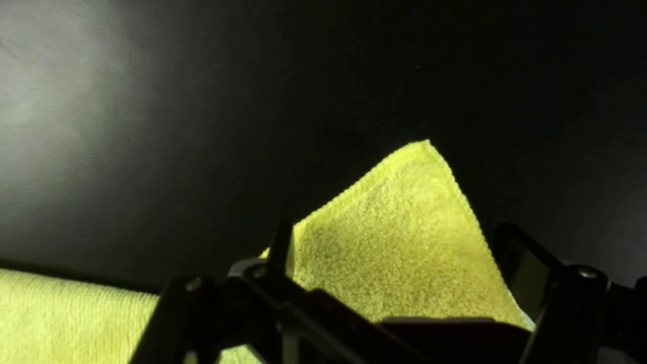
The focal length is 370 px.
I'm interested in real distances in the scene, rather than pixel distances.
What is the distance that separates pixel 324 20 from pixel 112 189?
0.409 feet

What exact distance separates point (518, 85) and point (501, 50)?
0.018 metres

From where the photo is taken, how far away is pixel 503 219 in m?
0.181

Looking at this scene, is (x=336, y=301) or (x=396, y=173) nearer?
(x=336, y=301)

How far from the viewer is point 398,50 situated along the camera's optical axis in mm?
169

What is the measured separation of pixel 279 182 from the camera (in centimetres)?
17.5

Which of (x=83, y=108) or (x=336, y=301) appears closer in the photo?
(x=336, y=301)

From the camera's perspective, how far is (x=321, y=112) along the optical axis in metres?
0.171

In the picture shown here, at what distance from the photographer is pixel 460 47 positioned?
17.0 centimetres

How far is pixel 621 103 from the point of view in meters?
0.175

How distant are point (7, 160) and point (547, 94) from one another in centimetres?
25.1

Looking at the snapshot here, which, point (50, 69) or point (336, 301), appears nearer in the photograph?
point (336, 301)

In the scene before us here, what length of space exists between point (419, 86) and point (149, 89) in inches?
4.84

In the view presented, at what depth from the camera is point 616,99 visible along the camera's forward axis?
175 mm

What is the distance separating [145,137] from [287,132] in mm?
65

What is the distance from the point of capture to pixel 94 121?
0.554ft

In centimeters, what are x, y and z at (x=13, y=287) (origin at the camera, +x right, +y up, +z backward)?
(-14.0, -4.7, -16.7)

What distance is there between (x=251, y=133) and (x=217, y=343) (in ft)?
0.307

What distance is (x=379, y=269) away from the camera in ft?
0.575

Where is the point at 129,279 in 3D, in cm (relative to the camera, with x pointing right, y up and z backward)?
(-9.4, -4.6, -17.8)

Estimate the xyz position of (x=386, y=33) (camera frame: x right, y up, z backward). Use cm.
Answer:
(2.8, 6.8, -16.8)
